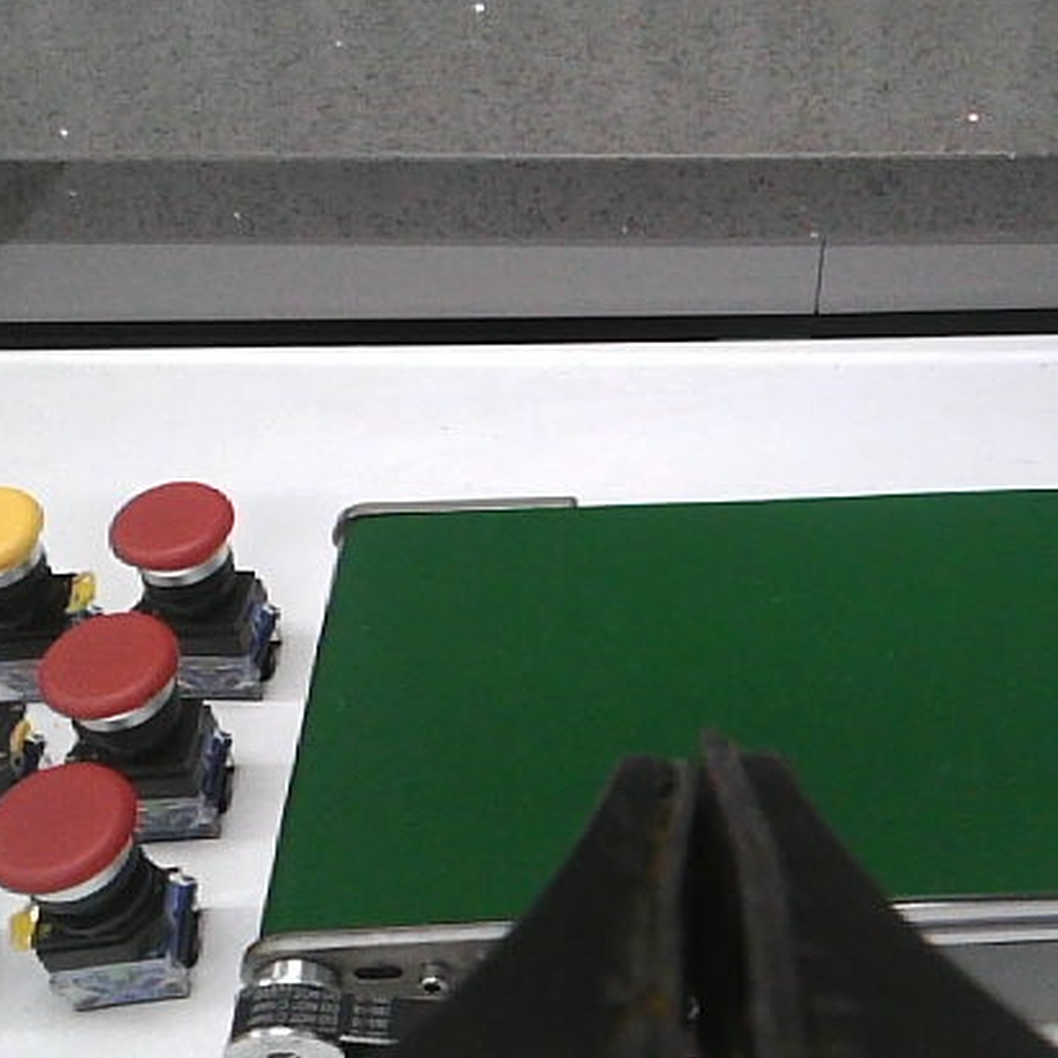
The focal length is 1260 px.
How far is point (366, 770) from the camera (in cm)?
34.7
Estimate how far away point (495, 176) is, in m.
0.538
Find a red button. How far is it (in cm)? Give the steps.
Position in the image: (176, 526)
Edge pixels: (111, 526), (230, 526)
Span in pixels = 230 - 111 = 119 px
True span ≈ 3.7 cm
Distance from the camera = focal length * true span / span in pixels = 1260 * 3.7 / 119 = 39.2 cm
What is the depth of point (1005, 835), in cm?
33.2
